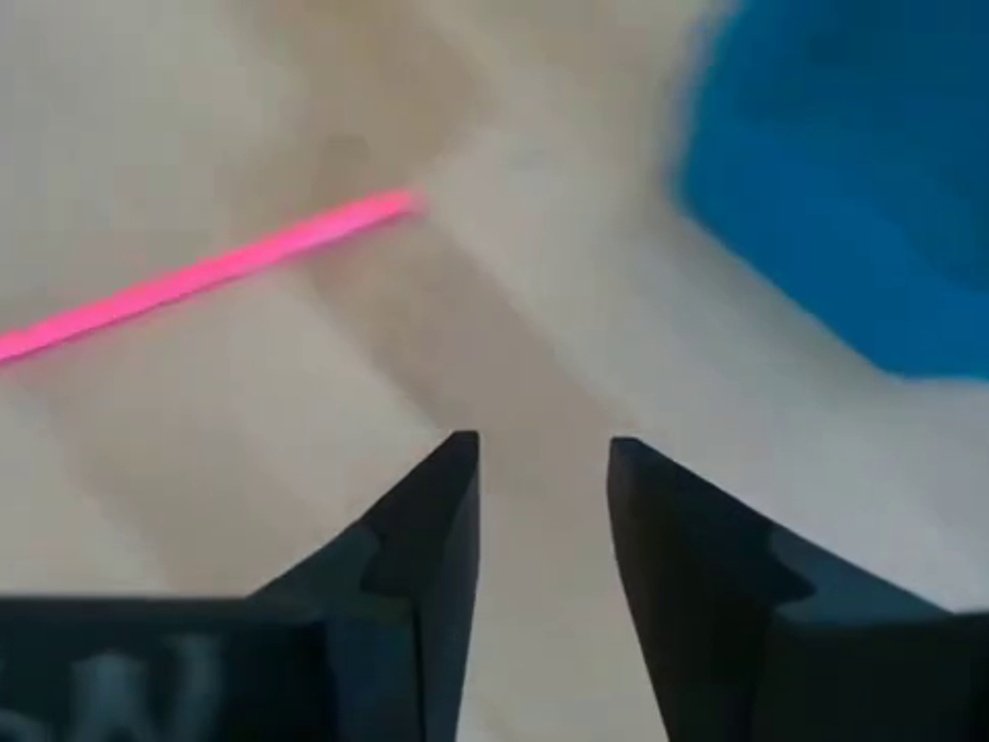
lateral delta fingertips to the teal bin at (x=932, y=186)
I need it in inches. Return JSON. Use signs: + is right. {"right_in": 5.7}
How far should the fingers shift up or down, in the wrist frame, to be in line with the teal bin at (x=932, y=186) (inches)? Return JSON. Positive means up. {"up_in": 1.4}
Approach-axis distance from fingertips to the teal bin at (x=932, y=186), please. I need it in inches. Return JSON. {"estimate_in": 5.4}
